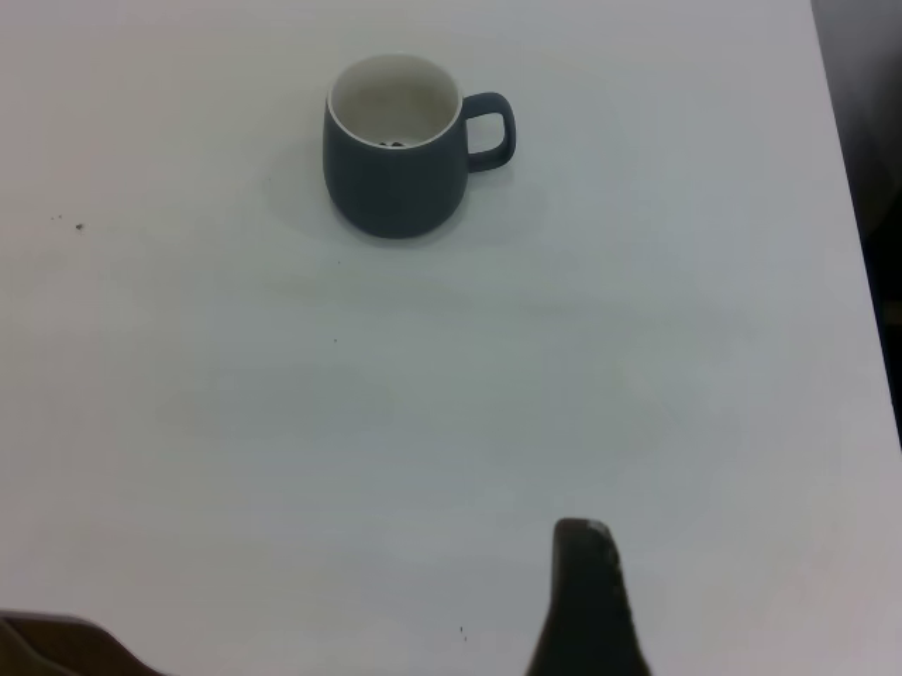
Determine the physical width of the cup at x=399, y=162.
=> 9.9cm
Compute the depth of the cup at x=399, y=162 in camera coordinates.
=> 50.2cm
